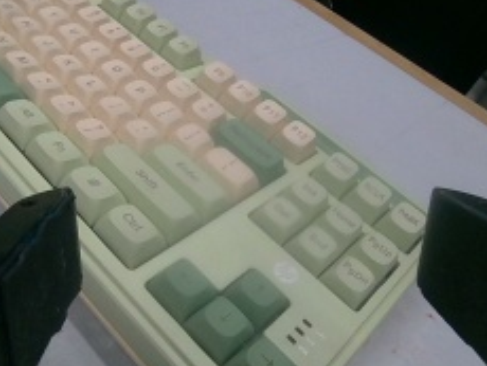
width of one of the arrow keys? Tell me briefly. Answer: That'd be about 1.7 centimetres.
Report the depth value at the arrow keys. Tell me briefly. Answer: Close to 15.1 centimetres.
